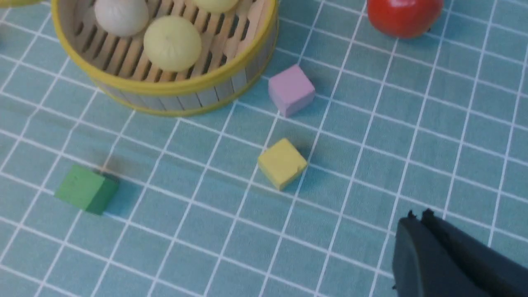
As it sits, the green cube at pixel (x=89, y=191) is 3.7 centimeters tall.
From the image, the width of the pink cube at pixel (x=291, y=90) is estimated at 4.4 centimeters.
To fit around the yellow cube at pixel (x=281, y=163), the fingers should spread 3.9 centimeters.
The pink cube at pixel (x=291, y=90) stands 3.6 centimeters high.
